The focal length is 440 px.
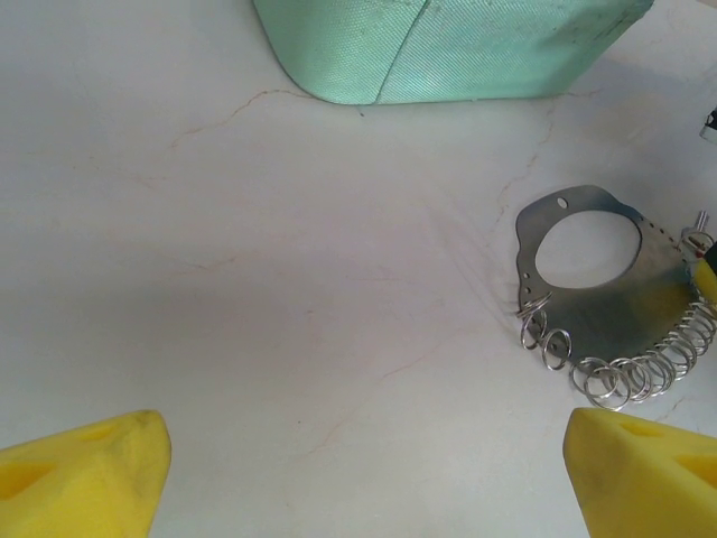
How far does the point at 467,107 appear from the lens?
0.992 feet

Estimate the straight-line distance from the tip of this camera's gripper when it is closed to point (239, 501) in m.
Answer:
0.10

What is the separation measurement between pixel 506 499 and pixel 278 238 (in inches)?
6.32

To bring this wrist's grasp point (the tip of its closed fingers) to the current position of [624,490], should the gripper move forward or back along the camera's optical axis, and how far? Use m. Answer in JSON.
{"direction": "back", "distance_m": 0.019}

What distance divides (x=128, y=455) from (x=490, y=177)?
25.5 cm

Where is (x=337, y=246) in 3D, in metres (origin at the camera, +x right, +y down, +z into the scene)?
(-0.011, -0.011, 0.221)

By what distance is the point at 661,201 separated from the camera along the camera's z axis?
34.2cm

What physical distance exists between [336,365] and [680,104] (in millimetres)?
438

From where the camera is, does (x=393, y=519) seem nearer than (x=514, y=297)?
Yes

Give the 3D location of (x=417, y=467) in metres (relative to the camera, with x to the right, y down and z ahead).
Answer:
(0.025, 0.087, 0.191)

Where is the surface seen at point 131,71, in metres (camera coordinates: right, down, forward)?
(-0.114, -0.099, 0.219)

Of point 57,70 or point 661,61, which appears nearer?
point 57,70

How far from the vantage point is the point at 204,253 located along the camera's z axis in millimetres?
195

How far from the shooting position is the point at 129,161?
199mm

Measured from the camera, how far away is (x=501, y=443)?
210mm

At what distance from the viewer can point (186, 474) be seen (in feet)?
0.52

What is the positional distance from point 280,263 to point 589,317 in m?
0.19

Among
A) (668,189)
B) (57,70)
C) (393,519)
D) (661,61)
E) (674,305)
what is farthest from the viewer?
(661,61)

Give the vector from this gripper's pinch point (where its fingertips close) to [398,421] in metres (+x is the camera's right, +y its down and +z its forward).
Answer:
(0.016, 0.034, 0.102)

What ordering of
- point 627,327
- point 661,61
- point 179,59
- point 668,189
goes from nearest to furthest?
point 179,59, point 627,327, point 668,189, point 661,61

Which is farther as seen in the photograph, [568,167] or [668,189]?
[668,189]

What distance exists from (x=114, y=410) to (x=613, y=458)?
0.519 feet

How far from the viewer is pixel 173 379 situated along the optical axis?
170 mm

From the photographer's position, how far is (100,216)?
0.18 m

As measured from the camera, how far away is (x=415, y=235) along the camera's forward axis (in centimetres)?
24.1

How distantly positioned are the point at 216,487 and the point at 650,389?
245 millimetres

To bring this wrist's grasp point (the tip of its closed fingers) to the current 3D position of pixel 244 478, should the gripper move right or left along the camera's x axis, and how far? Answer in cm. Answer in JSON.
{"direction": "left", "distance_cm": 4.5}
